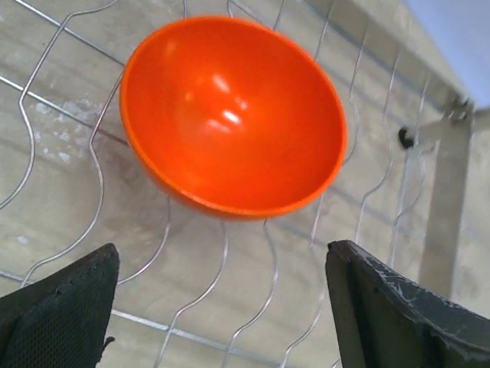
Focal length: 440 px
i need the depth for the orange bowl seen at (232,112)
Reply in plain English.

The camera sees the orange bowl at a depth of 0.248 metres.

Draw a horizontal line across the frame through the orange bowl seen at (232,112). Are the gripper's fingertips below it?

Yes.

